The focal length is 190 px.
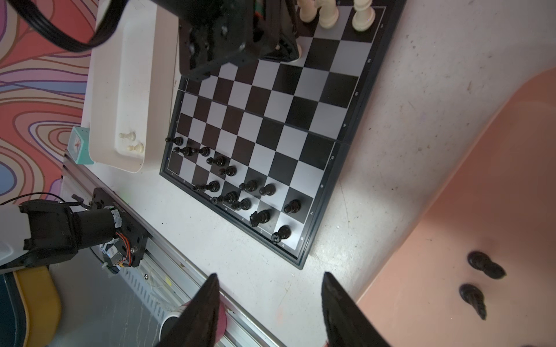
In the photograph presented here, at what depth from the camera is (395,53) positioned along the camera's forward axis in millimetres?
177

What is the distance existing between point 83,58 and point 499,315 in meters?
0.826

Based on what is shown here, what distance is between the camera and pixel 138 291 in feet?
1.188

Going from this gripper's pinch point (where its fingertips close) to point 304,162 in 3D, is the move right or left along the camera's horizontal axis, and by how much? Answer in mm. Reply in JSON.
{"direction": "right", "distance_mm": 36}

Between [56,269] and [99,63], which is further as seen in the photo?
[56,269]

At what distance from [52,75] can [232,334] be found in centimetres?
66.7

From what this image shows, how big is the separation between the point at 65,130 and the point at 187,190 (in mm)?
508

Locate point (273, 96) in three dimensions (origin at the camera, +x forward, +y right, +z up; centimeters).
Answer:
(21.2, 0.5, 7.8)

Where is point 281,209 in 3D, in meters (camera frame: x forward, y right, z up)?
(0.208, 0.013, -0.037)

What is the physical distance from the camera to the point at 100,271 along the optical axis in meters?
0.433

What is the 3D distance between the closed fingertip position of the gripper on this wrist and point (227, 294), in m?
0.213

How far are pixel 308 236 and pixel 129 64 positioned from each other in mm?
444

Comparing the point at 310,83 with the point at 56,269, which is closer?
the point at 310,83

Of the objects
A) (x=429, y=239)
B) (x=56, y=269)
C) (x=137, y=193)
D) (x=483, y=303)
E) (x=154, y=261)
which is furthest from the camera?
(x=56, y=269)

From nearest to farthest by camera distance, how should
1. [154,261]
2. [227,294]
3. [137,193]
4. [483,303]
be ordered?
[483,303] < [227,294] < [154,261] < [137,193]

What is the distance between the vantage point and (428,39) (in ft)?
0.544

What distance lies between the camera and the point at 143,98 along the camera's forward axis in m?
0.356

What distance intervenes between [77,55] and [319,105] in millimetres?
646

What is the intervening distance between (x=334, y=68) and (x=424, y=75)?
76mm

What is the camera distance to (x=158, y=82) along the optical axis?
295mm

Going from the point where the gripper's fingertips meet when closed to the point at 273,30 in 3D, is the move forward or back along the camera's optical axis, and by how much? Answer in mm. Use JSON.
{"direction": "forward", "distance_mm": 20}

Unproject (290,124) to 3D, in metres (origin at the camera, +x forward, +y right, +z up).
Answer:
(0.203, 0.022, 0.048)

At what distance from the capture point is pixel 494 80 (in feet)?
0.485

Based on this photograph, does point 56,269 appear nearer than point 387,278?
No

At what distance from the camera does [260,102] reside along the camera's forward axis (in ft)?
0.720

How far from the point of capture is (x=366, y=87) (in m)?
0.170

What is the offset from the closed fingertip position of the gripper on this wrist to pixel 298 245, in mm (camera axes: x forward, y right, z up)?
(105, 31, -19)
